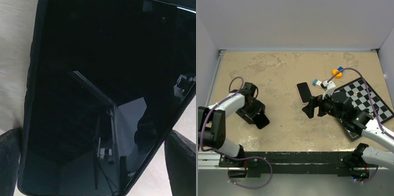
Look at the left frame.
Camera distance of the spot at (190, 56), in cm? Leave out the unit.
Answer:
11.2
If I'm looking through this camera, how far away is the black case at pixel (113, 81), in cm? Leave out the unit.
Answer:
11.7
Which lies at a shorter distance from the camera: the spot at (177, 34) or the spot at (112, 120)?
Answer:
spot at (177, 34)
